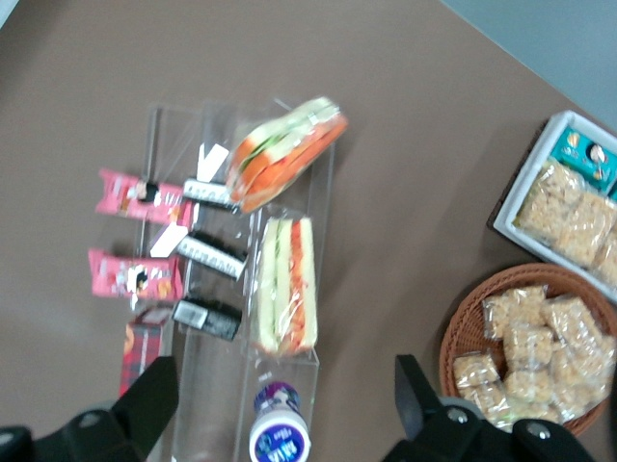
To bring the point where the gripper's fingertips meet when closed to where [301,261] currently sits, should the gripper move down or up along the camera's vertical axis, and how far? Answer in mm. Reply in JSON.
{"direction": "up", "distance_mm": 24}

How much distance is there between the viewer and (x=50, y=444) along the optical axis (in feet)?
0.309

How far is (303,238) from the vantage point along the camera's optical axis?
15.09 inches

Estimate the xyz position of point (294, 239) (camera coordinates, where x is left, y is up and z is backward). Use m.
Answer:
(0.019, -0.008, -0.384)

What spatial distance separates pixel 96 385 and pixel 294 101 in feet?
1.658

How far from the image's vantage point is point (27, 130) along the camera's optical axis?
0.507 meters

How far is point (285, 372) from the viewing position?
1.842ft

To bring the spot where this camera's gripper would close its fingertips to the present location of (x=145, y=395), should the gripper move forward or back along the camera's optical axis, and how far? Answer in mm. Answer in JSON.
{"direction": "back", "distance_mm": 42}

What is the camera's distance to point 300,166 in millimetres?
327

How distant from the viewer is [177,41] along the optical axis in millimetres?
524

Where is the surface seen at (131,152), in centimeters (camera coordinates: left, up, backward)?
(25.7, 11.2, -52.4)

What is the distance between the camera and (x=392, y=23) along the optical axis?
0.558 m

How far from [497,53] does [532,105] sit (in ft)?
0.327

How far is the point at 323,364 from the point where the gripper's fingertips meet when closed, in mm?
445

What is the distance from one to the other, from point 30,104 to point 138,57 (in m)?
0.160

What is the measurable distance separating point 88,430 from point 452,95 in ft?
2.009

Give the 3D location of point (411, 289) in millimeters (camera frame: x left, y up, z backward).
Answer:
(-154, -91, -583)

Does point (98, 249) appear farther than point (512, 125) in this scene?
No

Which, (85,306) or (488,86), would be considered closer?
(85,306)

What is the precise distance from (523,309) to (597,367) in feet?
0.413

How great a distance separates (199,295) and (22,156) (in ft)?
1.017

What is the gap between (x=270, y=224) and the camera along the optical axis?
39.6 cm

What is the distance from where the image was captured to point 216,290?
0.537 metres

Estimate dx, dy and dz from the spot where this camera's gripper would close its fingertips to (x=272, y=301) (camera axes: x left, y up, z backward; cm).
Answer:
(2.6, -0.9, -17.5)
